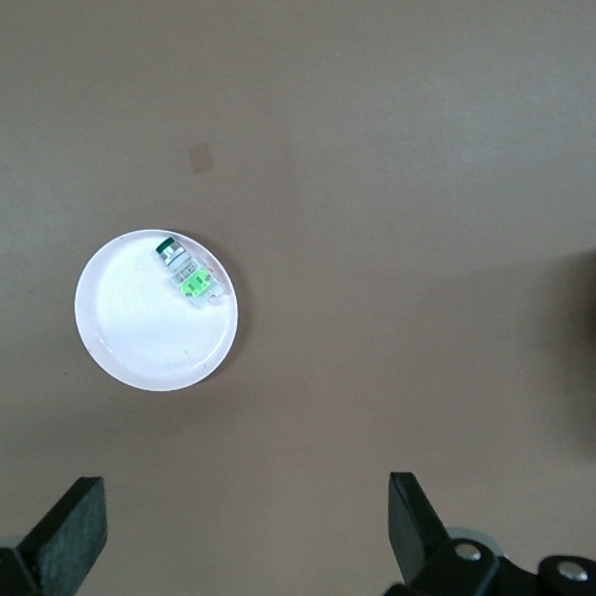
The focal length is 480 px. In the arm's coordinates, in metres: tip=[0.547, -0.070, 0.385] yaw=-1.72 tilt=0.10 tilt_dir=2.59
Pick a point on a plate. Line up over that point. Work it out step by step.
Plate: pixel (157, 342)
Going straight down, the gripper lands at: (284, 297)
Gap right in the picture ≈ -0.150 m
Gap up in the picture ≈ -0.051 m
Picture right, in the arm's axes = (cos(yaw), sin(yaw)) = (cos(-1.72), sin(-1.72)) = (-0.149, -0.989)
Picture up, in the arm's axes = (-sin(yaw), cos(yaw)) = (0.989, -0.149)
Move = gap right × picture right + gap up × picture up = -0.150 × (-0.149, -0.989) + (-0.051) × (0.989, -0.149) = (-0.028, 0.156) m
New position = tip + move = (0.547, -0.070) + (-0.028, 0.156) = (0.519, 0.086) m
Distance to move = √((-0.028)² + 0.156²) = 0.158 m
Lined up before moving (within 0.02 m)? 0.158 ≥ 0.02, so no
